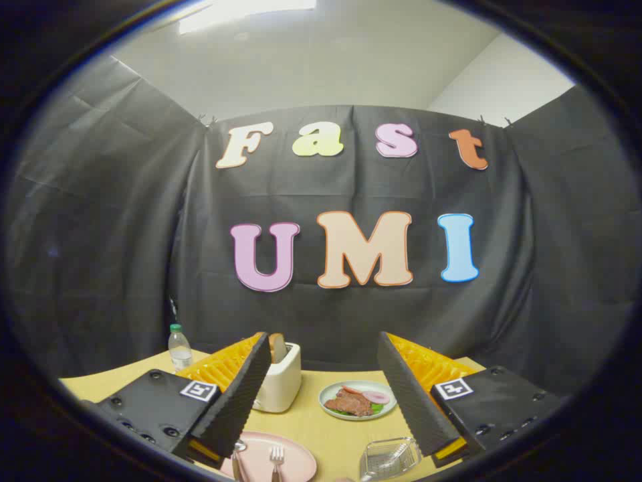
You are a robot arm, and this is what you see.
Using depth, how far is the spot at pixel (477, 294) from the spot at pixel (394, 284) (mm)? 360mm
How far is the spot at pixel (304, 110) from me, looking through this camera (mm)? 1028mm
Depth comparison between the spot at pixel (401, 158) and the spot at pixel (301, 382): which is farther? the spot at pixel (401, 158)
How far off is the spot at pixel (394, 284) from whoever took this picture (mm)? 756mm
